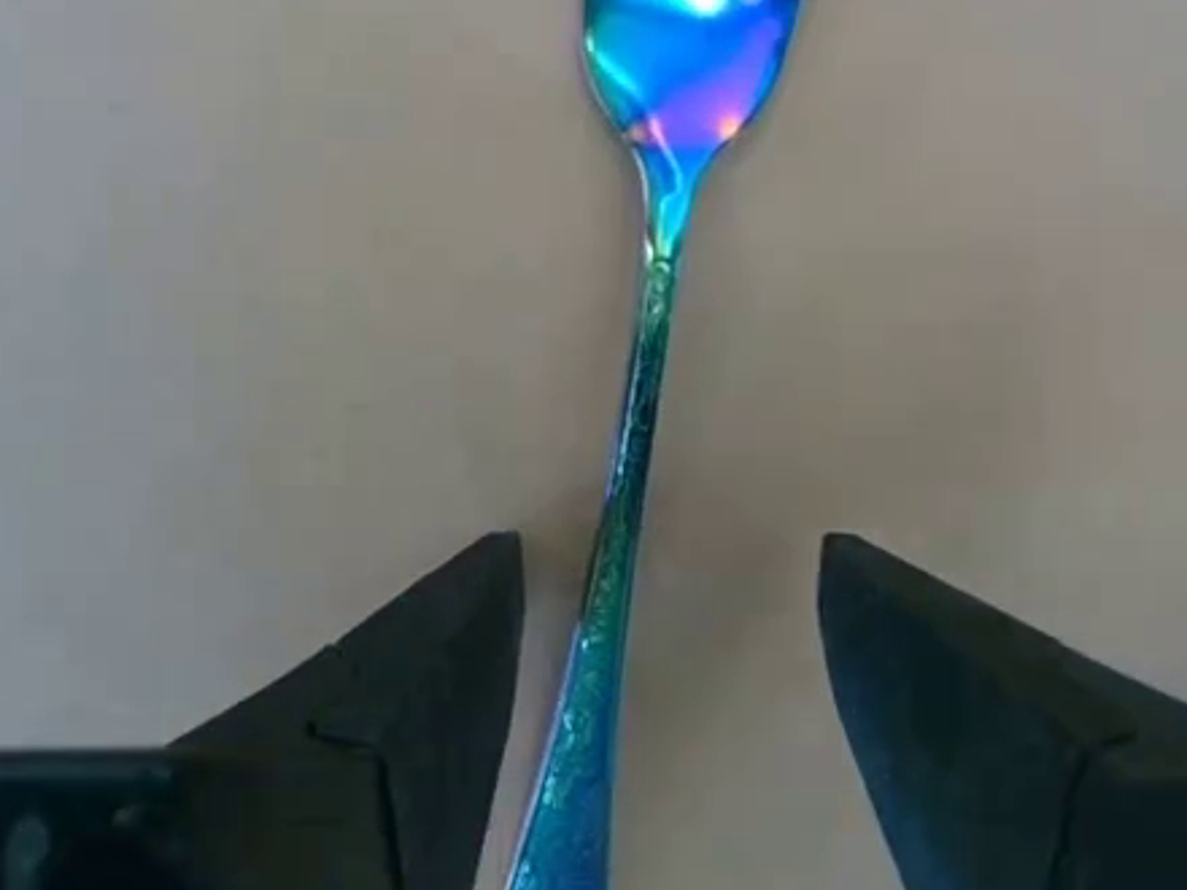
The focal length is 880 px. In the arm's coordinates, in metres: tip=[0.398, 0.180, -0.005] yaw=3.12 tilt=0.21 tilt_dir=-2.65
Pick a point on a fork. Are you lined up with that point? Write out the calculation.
Fork: pixel (638, 384)
Spot straight below the gripper: (671, 570)
Gap right in the image ≈ -0.008 m
Gap up in the image ≈ 0.027 m
Image right, in the arm's axes = (cos(yaw), sin(yaw)) = (cos(3.12), sin(3.12)) = (-1.000, 0.022)
Image up, in the arm's axes = (-sin(yaw), cos(yaw)) = (-0.022, -1.000)
Move = gap right × image right + gap up × image up = -0.008 × (-1.000, 0.022) + 0.027 × (-0.022, -1.000) = (0.007, -0.027) m
Target = tip + move = (0.398, 0.180) + (0.007, -0.027) = (0.405, 0.153) m
Distance to move = √(0.007² + (-0.027)²) = 0.028 m
Lined up (within 0.02 m)? 0.028 ≥ 0.02, so no
